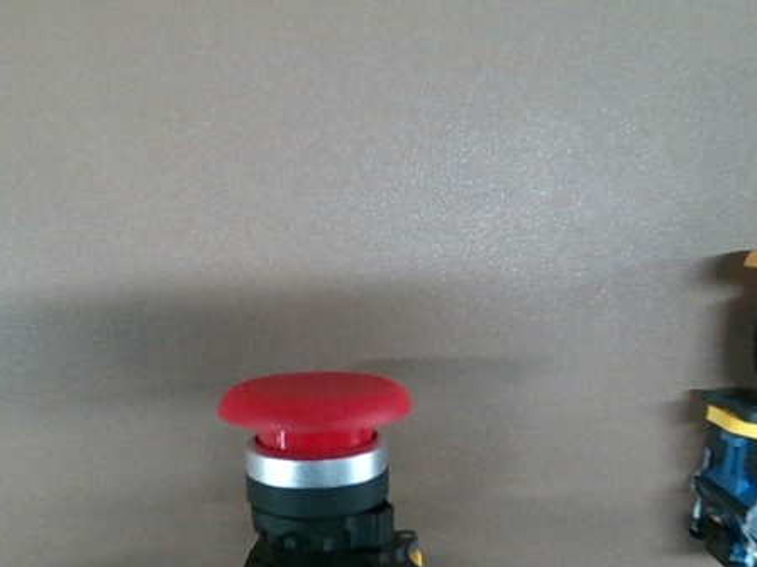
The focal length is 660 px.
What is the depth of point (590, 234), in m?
0.160
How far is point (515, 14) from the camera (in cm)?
15.3
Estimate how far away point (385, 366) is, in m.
0.166
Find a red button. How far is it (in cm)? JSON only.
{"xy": [309, 415], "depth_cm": 12.3}
